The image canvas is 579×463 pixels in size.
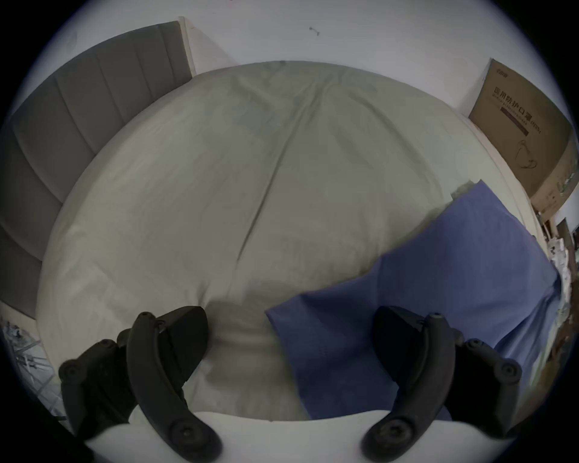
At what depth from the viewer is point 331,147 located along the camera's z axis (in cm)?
14.3

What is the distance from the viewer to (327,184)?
4.82 inches

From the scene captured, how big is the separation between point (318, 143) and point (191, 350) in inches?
7.08

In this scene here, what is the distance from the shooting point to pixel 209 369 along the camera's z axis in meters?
0.073

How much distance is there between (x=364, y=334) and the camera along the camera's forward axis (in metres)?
0.081

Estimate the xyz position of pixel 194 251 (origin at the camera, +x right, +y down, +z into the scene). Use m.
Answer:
(-0.064, 0.013, 0.104)

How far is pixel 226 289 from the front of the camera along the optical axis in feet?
0.303

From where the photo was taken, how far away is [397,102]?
22.3 centimetres

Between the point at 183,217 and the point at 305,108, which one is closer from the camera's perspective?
the point at 183,217

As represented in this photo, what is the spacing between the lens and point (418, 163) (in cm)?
13.6

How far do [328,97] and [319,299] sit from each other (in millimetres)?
272

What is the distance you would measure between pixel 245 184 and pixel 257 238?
4.8 centimetres

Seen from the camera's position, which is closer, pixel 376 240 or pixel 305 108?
pixel 376 240

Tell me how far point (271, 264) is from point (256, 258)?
0.40 inches

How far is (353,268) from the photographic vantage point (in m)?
0.095

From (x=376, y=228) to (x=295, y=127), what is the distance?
13.3 cm

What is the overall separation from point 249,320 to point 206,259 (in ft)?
0.153

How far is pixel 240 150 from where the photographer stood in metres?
0.147

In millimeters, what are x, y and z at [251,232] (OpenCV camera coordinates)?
(-25, 0, 108)

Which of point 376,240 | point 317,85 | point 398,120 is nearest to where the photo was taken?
point 376,240

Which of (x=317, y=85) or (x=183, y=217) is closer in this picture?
(x=183, y=217)

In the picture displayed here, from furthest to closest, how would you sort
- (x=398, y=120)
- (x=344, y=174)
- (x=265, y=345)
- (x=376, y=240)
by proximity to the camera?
(x=398, y=120), (x=344, y=174), (x=376, y=240), (x=265, y=345)

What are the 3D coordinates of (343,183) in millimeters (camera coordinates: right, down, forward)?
(41, -37, 123)
